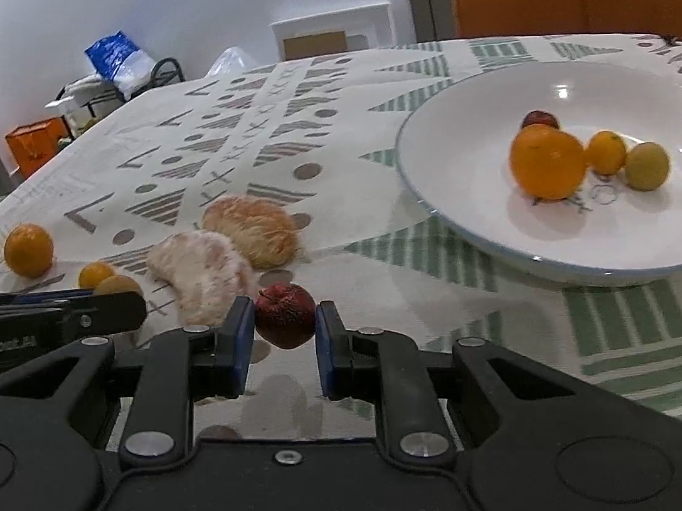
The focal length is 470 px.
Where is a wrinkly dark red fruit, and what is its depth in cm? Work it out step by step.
Position in the image: (286, 313)
Endpoints: (285, 283), (285, 349)
Size in the image = 349 - 283 = 66 px
Actual size: about 2.0 cm
Distance from the camera = focal length * actual size / size in the image = 470 * 2.0 / 66 = 14.2 cm
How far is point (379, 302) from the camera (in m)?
0.207
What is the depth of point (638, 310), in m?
0.156
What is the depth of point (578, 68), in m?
0.270
